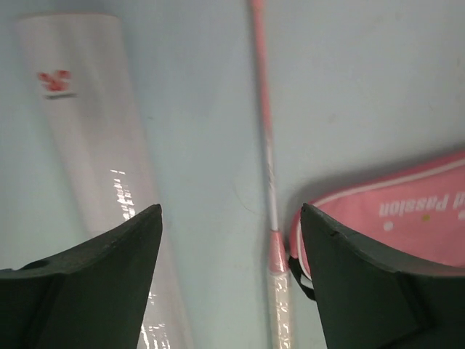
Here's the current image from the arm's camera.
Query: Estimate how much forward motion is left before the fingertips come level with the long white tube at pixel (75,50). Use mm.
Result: 141 mm
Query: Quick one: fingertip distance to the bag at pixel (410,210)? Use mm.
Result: 219 mm
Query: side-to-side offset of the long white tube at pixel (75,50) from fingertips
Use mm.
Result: left 126 mm
